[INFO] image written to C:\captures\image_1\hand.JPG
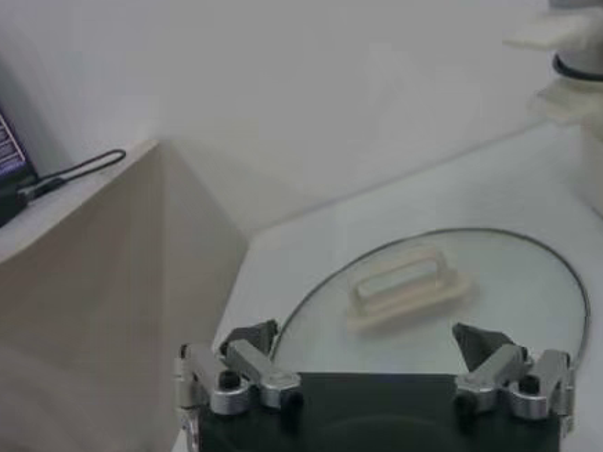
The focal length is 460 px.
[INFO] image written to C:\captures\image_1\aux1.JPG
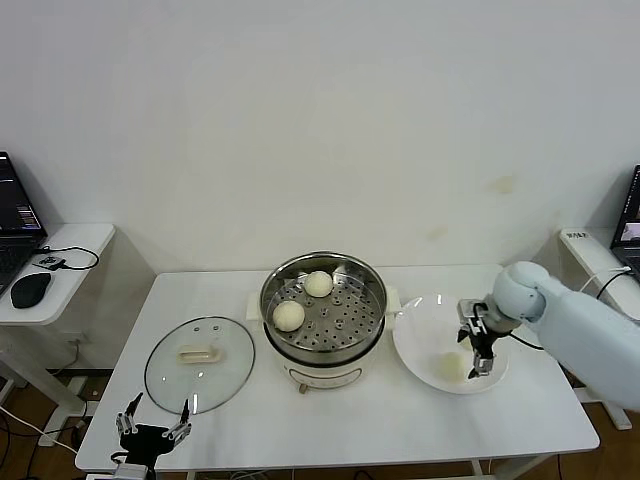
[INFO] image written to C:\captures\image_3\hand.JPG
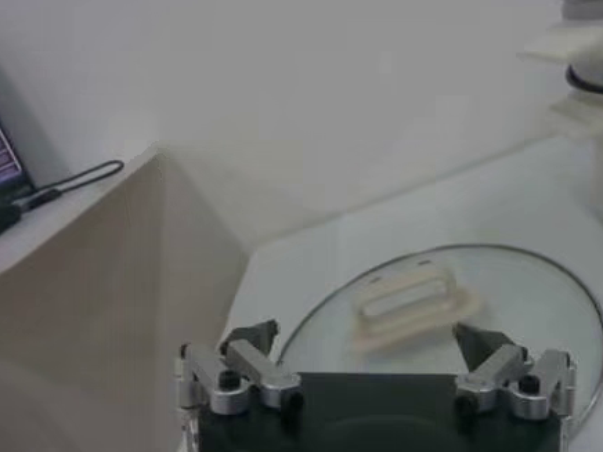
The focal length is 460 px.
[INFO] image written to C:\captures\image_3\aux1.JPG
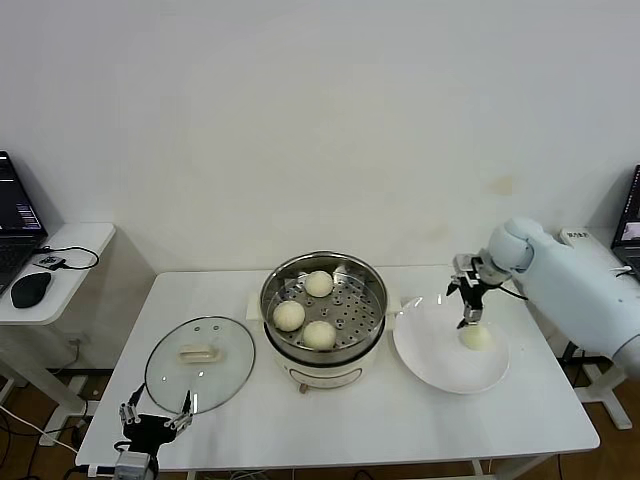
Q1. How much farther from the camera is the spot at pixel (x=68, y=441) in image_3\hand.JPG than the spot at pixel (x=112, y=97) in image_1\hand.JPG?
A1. 25.7 centimetres

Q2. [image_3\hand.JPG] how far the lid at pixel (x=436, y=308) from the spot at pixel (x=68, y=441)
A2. 87.0 centimetres

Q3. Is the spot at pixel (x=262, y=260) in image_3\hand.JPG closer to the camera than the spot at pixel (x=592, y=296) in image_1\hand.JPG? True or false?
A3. false

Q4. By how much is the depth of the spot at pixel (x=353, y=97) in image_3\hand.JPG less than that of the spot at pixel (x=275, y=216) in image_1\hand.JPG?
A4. 11.1 centimetres

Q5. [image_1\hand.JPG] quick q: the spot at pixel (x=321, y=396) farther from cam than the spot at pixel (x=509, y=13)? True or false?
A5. false

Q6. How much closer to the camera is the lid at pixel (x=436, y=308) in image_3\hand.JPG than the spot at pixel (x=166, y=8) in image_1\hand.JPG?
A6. 25.8 centimetres

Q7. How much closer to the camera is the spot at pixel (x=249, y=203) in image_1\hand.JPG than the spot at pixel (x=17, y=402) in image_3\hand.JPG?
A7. 16.9 centimetres

